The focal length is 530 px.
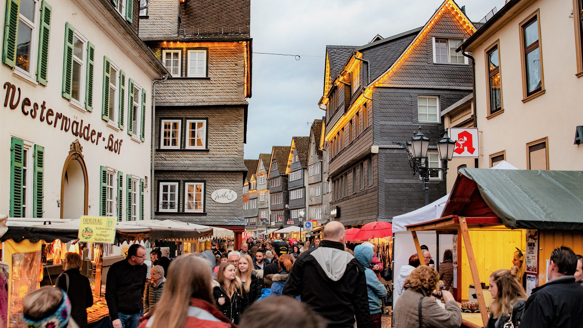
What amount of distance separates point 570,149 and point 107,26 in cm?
1235

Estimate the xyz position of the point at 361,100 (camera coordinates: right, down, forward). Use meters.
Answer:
(3.46, -3.16, 26.20)

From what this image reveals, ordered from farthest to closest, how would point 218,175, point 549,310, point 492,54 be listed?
point 218,175 > point 492,54 > point 549,310

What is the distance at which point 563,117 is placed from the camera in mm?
11586

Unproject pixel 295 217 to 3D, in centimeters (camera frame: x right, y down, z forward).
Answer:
(55, 697, 6819)

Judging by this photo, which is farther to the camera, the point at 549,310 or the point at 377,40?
the point at 377,40

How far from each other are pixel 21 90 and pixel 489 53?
12.6 m

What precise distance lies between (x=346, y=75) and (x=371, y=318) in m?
24.0

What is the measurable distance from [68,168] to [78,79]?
2.36 metres

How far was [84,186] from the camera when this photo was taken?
44.0 feet

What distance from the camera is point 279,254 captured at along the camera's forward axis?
12984 millimetres

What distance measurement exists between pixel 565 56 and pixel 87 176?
38.4ft

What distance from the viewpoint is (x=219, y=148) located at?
2400cm

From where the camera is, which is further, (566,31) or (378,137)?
(378,137)

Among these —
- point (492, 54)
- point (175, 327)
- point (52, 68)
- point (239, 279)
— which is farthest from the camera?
point (492, 54)

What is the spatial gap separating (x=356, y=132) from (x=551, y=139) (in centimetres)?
1705

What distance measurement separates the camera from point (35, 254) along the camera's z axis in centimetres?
802

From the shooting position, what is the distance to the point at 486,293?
977 centimetres

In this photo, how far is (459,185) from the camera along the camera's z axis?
876cm

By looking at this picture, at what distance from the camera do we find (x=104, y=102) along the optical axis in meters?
14.8

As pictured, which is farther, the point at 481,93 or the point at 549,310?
the point at 481,93

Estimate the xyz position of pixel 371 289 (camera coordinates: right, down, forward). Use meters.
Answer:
(1.17, 1.83, 7.69)

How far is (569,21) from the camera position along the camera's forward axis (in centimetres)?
1139
